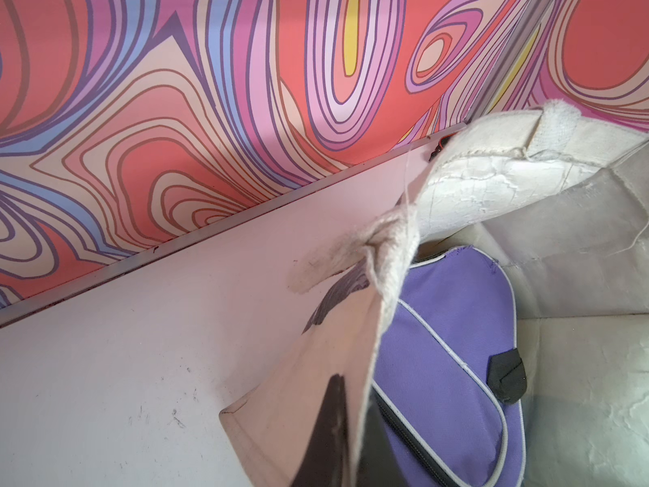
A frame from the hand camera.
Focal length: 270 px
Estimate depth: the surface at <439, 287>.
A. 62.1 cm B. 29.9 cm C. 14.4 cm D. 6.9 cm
B
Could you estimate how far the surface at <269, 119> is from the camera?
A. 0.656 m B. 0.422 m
B
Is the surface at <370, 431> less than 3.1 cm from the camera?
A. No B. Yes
A
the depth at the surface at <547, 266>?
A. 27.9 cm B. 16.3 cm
A
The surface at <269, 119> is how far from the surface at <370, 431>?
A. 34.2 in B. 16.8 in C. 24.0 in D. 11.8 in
B
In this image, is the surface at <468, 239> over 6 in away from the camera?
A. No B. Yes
B
